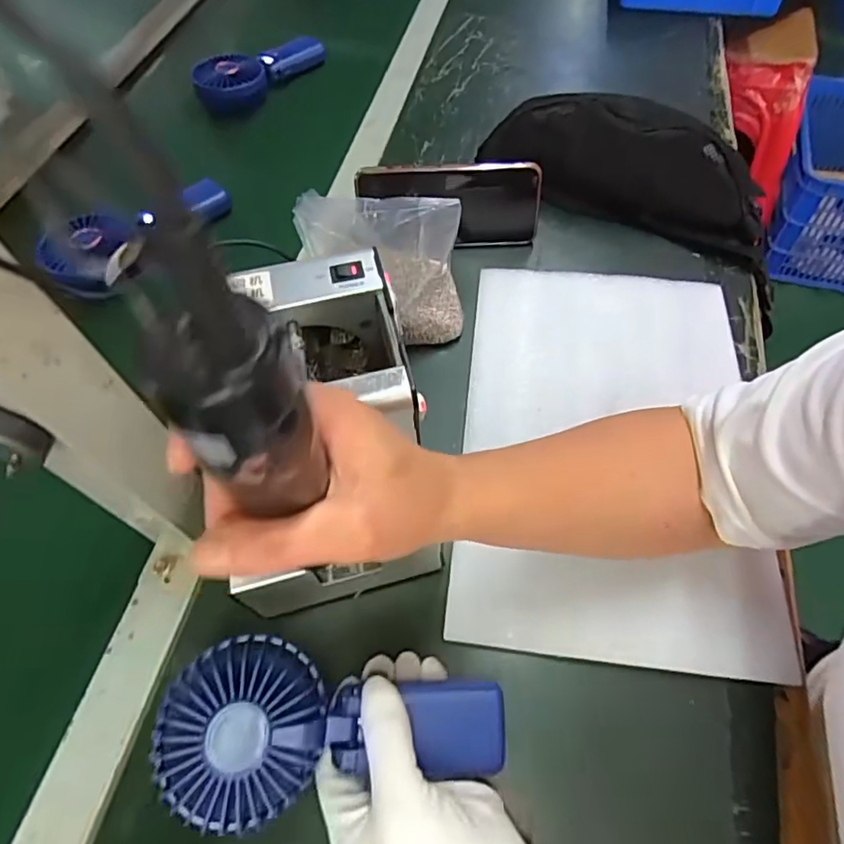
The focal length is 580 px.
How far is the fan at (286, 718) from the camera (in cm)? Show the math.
Edge pixels: (151, 767), (500, 687)
Real span ~ 19.4 cm
Span in the image = sqrt((500 - 151)**2 + (767 - 687)**2) = 358 px
Distance = focal length * real span / span in the image = 580 * 19.4 / 358 = 31.4 cm
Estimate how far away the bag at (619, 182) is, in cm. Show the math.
Edge pixels: (479, 146), (763, 244)
Real span ~ 31.1 cm
Span in the image = sqrt((763 - 479)**2 + (244 - 146)**2) = 300 px
Distance = focal length * real span / span in the image = 580 * 31.1 / 300 = 60.1 cm
